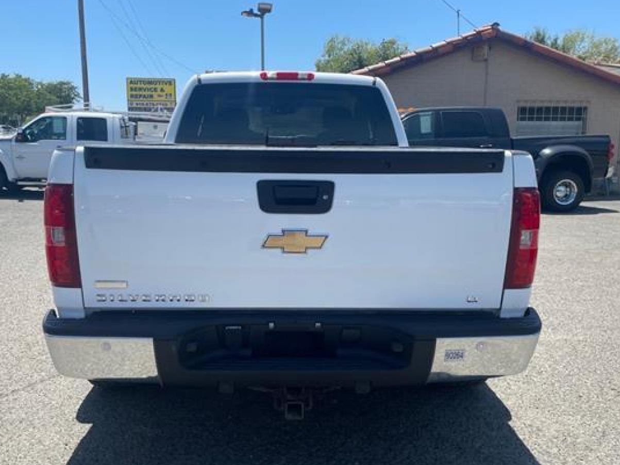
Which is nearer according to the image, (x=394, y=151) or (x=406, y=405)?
(x=394, y=151)

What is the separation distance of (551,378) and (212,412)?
2.43m

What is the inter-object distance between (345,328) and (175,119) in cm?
249

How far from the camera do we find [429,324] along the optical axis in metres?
2.77

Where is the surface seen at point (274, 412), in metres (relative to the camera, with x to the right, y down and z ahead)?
(-0.22, 1.12, 3.80)

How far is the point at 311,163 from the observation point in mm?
2728

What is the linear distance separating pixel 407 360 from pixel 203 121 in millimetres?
2650

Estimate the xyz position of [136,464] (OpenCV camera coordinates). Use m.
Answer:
(-0.92, 1.23, 3.19)

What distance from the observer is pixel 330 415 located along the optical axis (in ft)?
12.4

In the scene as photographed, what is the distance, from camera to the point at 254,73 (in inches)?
186

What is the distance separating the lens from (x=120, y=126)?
1537cm

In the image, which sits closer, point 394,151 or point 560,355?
point 394,151

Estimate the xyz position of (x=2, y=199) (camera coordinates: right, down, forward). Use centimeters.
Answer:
(-755, -81, 1486)

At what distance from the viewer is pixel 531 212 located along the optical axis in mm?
2808

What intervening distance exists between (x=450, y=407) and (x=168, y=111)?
27.8 meters

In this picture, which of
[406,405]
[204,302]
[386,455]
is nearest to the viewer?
[204,302]

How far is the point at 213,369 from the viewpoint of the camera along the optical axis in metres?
2.74

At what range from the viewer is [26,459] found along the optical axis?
3.21m

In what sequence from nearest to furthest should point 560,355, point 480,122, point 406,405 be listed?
point 406,405, point 560,355, point 480,122

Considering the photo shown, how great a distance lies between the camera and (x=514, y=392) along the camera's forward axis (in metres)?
4.19

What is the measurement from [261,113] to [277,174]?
2.05 m

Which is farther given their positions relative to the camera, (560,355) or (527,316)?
(560,355)

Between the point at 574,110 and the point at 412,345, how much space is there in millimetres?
16754
